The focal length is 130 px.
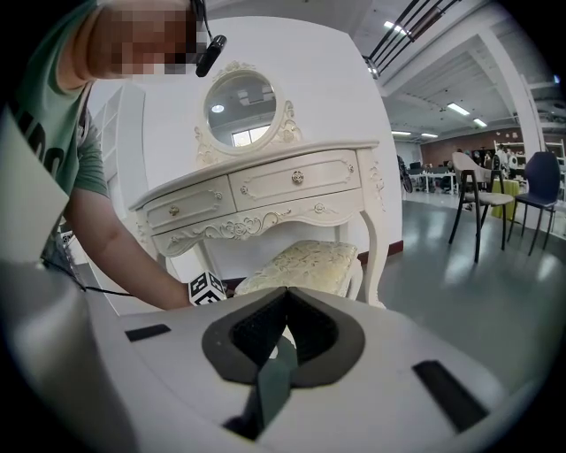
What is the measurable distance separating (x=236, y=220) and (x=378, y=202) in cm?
46.8

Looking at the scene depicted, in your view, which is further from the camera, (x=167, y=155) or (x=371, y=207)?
(x=167, y=155)

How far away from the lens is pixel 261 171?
373 millimetres

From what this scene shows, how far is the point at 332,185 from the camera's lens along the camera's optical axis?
36.5 cm

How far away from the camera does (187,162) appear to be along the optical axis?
2.369ft

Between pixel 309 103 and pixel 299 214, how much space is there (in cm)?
75.7

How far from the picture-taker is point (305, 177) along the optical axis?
36.5cm

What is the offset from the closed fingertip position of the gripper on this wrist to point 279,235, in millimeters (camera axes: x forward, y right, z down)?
(780, -27, 31)

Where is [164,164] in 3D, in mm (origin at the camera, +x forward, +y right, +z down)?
(722, -858, -423)

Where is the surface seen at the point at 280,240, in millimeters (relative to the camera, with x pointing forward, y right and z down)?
(894, -28, 115)

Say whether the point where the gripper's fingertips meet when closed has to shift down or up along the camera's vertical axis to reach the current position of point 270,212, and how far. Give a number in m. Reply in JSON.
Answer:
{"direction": "up", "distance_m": 0.084}

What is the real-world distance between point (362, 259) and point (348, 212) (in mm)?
724

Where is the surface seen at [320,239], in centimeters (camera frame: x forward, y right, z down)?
(89.2, 24.3, 11.0)

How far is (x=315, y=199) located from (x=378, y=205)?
227 mm

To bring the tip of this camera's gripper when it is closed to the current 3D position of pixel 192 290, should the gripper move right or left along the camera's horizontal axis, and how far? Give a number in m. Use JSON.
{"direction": "left", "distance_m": 0.215}

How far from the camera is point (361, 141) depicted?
0.335 m

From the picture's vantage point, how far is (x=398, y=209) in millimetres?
843

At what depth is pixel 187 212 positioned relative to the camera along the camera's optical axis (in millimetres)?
384

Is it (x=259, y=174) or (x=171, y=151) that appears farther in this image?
(x=171, y=151)

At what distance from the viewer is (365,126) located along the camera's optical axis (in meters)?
0.690

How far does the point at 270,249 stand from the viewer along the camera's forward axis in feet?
2.983

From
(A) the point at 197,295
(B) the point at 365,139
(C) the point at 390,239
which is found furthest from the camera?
(C) the point at 390,239

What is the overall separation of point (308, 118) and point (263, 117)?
0.275 m

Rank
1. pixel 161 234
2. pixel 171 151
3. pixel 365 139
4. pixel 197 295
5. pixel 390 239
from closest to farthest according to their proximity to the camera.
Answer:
pixel 197 295 → pixel 365 139 → pixel 161 234 → pixel 171 151 → pixel 390 239

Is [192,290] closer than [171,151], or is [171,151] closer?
[192,290]

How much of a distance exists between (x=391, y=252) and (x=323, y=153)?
3.435 ft

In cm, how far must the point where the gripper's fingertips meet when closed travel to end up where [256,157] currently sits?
34.7
